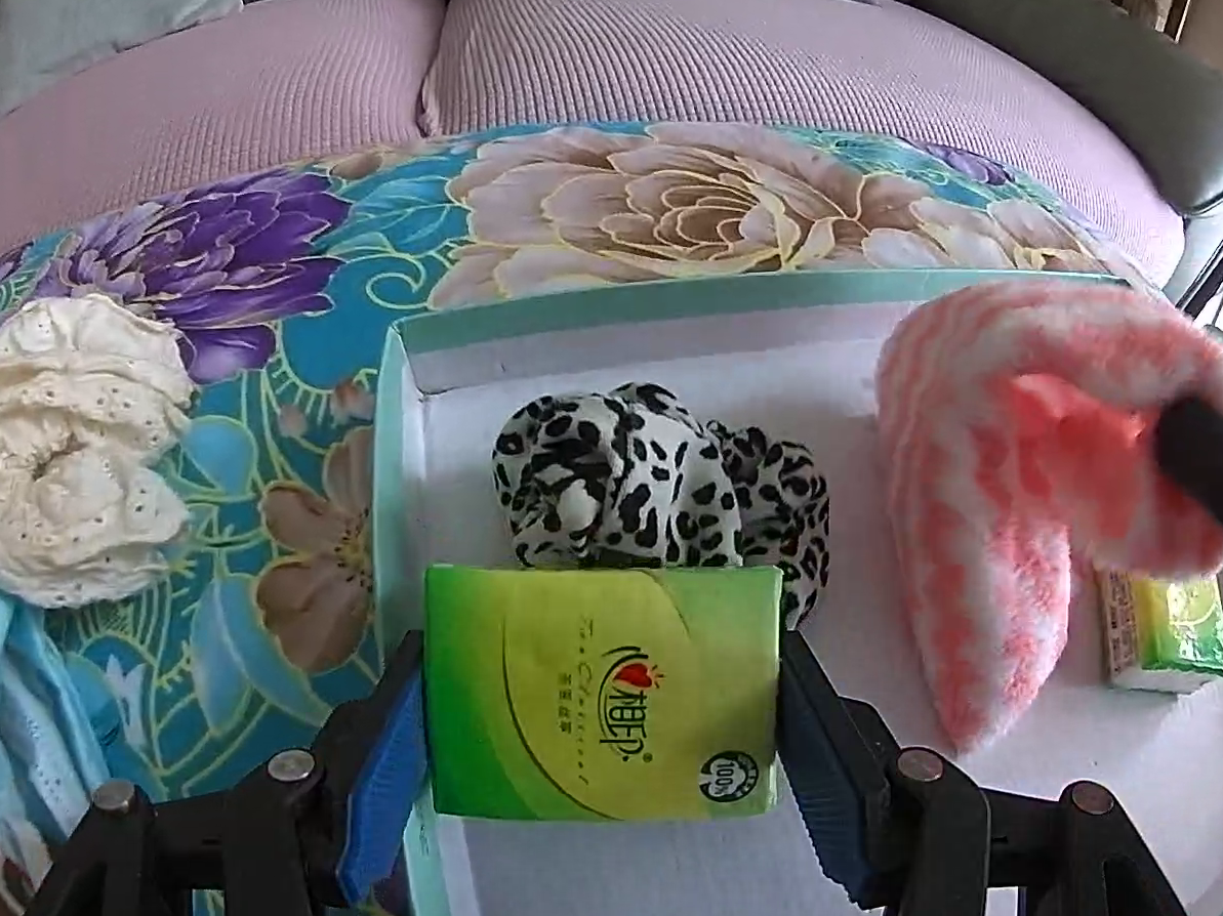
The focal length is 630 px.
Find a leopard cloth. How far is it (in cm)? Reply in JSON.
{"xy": [652, 473], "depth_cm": 11.9}
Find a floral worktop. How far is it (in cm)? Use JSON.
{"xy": [274, 392], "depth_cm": 18.3}
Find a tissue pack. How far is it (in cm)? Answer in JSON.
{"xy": [605, 691], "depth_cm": 10.3}
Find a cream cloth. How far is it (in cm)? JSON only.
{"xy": [56, 454], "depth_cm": 12.1}
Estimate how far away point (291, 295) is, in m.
0.207
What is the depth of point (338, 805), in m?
0.070
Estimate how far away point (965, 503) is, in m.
0.122
